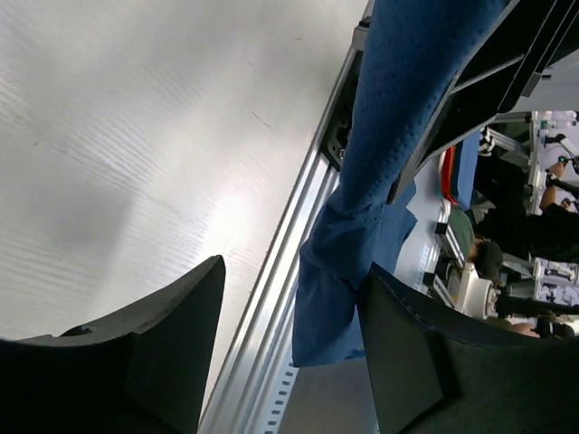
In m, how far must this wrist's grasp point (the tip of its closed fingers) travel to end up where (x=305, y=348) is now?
0.039

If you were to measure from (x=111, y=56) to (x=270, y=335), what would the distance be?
0.991ft

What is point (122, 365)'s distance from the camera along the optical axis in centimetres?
6.2

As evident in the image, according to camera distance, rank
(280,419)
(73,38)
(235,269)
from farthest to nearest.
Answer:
(280,419), (235,269), (73,38)

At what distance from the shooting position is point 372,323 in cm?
11.5

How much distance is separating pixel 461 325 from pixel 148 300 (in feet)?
0.255

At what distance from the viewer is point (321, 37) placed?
0.414 m

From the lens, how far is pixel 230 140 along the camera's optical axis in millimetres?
323

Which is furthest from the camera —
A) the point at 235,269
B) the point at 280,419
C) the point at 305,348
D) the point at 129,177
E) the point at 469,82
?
the point at 280,419

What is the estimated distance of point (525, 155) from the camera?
9.110ft

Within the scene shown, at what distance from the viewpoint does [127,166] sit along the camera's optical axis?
250 mm

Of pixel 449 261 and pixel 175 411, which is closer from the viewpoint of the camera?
pixel 175 411

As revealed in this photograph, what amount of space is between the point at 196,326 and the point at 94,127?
7.26 inches

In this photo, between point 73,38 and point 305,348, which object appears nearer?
point 305,348

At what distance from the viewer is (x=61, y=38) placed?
21.1cm

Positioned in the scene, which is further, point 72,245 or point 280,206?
point 280,206

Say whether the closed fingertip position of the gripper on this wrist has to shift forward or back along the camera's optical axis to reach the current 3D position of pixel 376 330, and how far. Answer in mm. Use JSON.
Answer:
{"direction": "back", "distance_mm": 40}

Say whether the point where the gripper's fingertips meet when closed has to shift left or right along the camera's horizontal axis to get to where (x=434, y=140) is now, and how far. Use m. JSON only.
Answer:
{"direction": "right", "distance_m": 0.053}

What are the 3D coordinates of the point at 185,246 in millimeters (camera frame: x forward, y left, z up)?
(296, 88, -20)

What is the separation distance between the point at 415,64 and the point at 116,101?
0.765 ft

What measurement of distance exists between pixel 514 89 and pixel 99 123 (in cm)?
23.5

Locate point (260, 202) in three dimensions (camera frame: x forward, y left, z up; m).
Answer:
(0.362, 0.032, 0.021)

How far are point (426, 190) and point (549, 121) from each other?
2624 mm

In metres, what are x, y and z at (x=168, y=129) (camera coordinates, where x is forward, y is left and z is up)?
(0.273, 0.095, 0.072)

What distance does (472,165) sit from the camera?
90.1cm

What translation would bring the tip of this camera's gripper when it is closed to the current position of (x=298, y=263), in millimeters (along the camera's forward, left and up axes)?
(271, -10, -31)

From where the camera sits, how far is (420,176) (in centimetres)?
70.8
